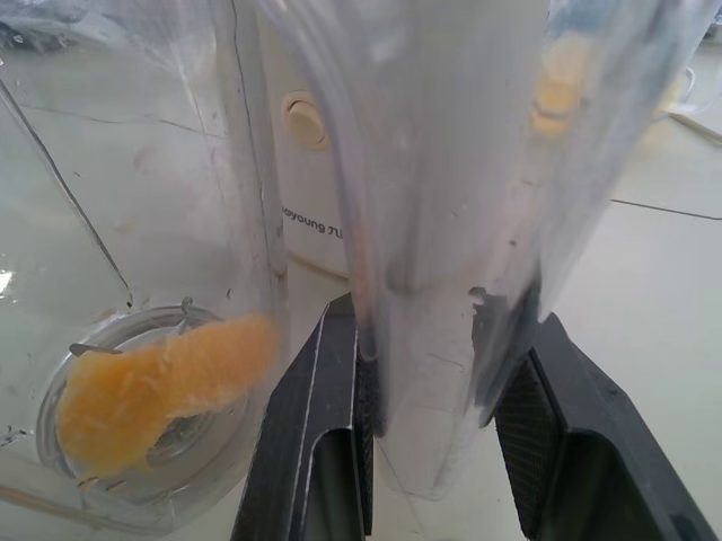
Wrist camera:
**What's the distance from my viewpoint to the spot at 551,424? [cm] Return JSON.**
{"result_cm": 6.1}

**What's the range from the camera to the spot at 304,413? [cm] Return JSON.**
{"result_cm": 6.1}

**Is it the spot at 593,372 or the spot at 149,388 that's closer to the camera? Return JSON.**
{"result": "spot at 593,372"}

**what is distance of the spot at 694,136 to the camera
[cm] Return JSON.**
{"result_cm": 29.1}

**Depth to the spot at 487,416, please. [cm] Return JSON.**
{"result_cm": 8.0}

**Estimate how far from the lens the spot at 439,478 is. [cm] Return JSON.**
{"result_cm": 9.7}

